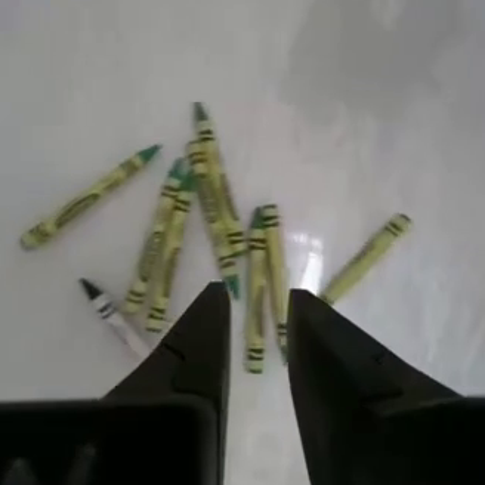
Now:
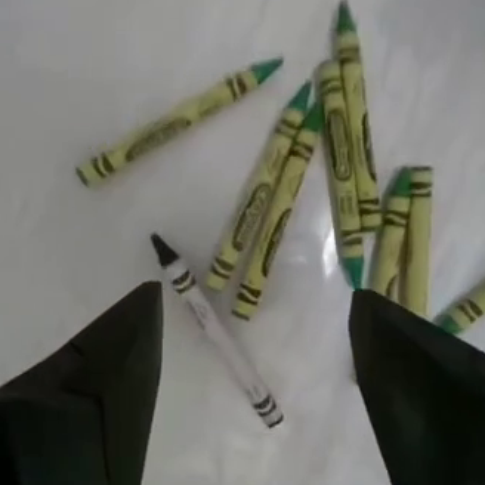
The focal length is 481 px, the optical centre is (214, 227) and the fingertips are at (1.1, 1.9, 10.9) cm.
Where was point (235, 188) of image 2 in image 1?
[137, 238]
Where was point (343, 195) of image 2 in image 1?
[217, 232]
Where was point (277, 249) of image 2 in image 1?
[173, 277]
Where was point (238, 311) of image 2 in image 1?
[150, 326]
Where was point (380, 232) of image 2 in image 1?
[248, 255]
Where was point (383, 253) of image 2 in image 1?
[253, 270]
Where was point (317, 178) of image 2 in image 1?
[196, 222]
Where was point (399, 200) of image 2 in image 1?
[257, 230]
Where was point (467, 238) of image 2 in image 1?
[314, 250]
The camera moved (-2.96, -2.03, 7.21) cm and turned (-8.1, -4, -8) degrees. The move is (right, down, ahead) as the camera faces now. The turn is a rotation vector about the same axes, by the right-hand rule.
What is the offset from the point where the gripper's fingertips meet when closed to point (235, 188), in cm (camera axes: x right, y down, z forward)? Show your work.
Same point in image 1: (137, 238)
Lens distortion: small
With the camera's turn undone = (137, 238) rotated by (8.1, 4, 8) degrees = (175, 162)
Disparity in x = 175 − 235 = -60 px
Pixels from centre = 175 − 214 = -39 px
Depth = (focal length × move right − pixels from centre × move ahead) / disparity = (481 × (-2.96) − (-39) × 7.21) / (-60) = (-1423.76 − (-281.19)) / (-60) = -1142.57 / (-60) = 19.0 cm
Right of the camera = (x − centre x) × depth / focal length = (235 − 214) × 19.0 / 481 = 0.8 cm
Down from the camera = (y − centre y) × depth / focal length = (188 − 227) × 19.0 / 481 = -1.5 cm
Offset = (right, down, depth) − fingertips = (0.8, -1.5, 19.0) − (1.1, 1.9, 10.9) = (-0.3, -3.4, 8.1) cm
If I closed now, would that point be between the fingertips? no
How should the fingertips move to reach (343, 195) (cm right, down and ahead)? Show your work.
Same point in image 1: (217, 232)
Lens distortion: small
With the camera's turn undone = (217, 232) rotated by (8.1, 4, 8) degrees = (255, 166)
Disparity in x = 255 − 343 = -88 px
Pixels from centre = 255 − 214 = 41 px
Depth = (focal length × move right − pixels from centre × move ahead) / disparity = (481 × (-2.96) − 41 × 7.21) / (-88) = (-1423.76 − 295.61) / (-88) = -1719.37 / (-88) = 19.5 cm
Right of the camera = (x − centre x) × depth / focal length = (343 − 214) × 19.5 / 481 = 5.2 cm
Down from the camera = (y − centre y) × depth / focal length = (195 − 227) × 19.5 / 481 = -1.3 cm
Offset = (right, down, depth) − fingertips = (5.2, -1.3, 19.5) − (1.1, 1.9, 10.9) = (4.1, -3.2, 8.6) cm
If I closed now, would that point be between the fingertips? no
